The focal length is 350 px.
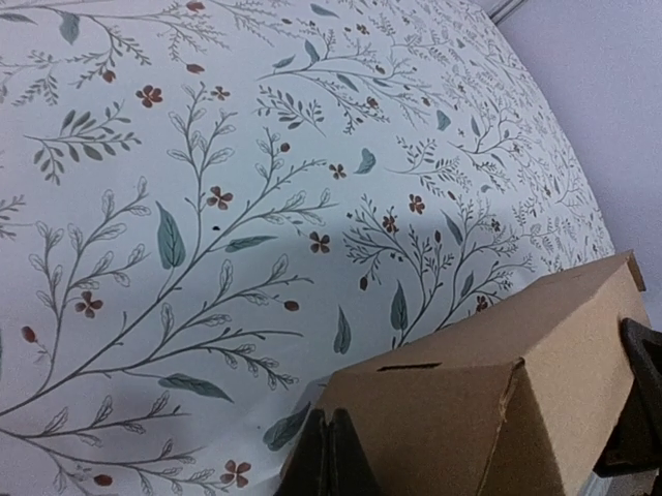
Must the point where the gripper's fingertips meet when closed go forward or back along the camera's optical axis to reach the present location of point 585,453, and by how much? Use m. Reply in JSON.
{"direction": "back", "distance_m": 0.019}

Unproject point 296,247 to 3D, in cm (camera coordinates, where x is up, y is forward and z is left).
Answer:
(-0.3, 19.5, 1.8)

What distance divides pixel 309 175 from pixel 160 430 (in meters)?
0.166

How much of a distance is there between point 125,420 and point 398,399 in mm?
116

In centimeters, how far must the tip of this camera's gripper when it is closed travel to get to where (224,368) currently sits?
7.9

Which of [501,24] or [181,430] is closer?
[181,430]

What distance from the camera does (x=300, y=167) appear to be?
0.707ft

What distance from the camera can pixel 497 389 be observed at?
0.079 meters

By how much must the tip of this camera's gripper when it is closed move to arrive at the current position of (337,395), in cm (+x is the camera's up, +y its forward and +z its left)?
(-1.8, 6.1, -0.4)

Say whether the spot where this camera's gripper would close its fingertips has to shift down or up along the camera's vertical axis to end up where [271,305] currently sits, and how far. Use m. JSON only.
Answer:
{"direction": "up", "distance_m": 0.021}

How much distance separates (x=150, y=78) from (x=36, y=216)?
10.8 centimetres

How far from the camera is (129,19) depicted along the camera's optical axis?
0.188m

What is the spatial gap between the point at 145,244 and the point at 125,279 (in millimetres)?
20

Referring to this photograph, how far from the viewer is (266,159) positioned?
0.673ft

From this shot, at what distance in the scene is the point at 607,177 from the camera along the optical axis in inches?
21.93

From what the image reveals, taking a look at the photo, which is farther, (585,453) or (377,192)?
(377,192)

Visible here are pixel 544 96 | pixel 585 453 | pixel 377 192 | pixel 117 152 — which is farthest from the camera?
pixel 544 96

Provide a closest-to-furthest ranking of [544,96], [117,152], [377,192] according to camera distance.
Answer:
1. [117,152]
2. [377,192]
3. [544,96]

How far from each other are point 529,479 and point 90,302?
6.98 inches

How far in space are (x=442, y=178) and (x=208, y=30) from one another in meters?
0.222

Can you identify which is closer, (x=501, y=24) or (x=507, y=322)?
(x=507, y=322)

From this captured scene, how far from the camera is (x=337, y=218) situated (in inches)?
8.53

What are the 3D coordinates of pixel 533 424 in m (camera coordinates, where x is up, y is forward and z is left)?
(-0.047, 0.073, -0.053)

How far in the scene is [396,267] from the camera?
22.7 centimetres

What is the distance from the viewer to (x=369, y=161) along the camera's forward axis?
0.815 feet

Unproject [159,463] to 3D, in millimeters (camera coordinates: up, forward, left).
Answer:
(-98, 124, 75)

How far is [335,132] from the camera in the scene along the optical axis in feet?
0.792
